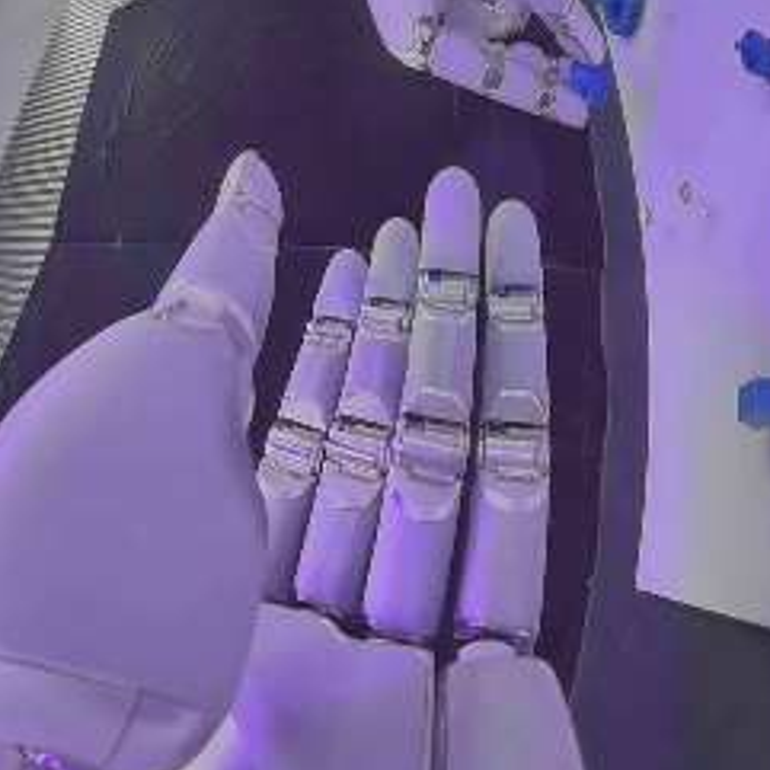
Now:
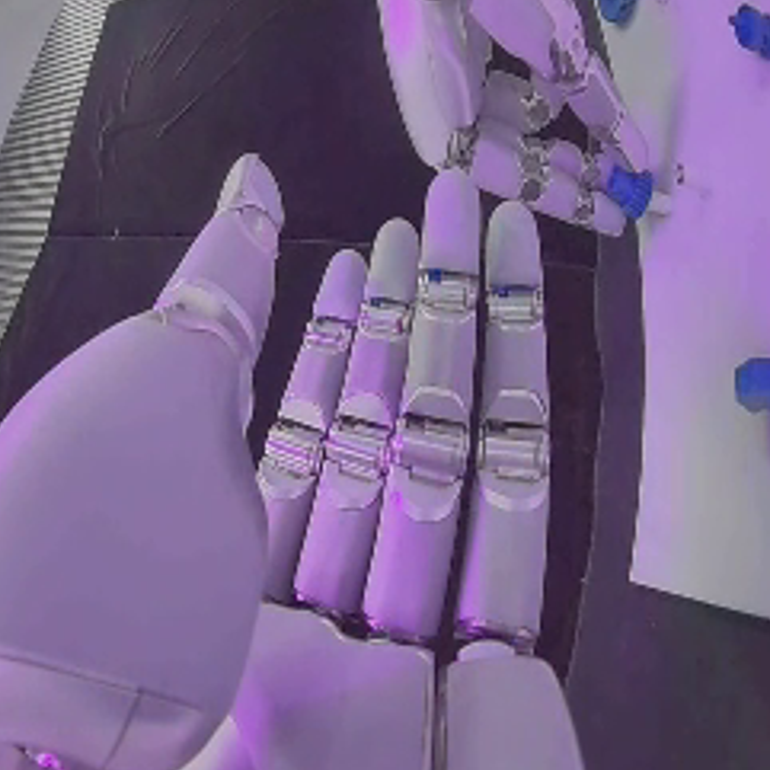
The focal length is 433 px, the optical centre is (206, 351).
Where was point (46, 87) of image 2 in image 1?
[49, 94]
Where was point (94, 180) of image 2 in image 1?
[98, 187]
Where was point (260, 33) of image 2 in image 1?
[262, 39]
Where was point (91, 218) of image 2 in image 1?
[95, 225]
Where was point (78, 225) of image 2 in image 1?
[82, 232]
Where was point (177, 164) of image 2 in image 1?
[181, 171]
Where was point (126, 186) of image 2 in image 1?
[130, 193]
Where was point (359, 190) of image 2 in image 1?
[362, 196]
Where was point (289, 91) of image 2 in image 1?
[292, 97]
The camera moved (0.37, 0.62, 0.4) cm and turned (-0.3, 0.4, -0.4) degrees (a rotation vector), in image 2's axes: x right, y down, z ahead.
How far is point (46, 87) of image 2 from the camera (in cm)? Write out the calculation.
Match in image 1: (49, 94)
Lens distortion: too large to triangulate
Estimated depth ~ 151.1 cm
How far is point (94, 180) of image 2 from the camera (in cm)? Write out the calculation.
Match in image 1: (98, 187)
Lens distortion: too large to triangulate
Estimated depth ~ 117.1 cm
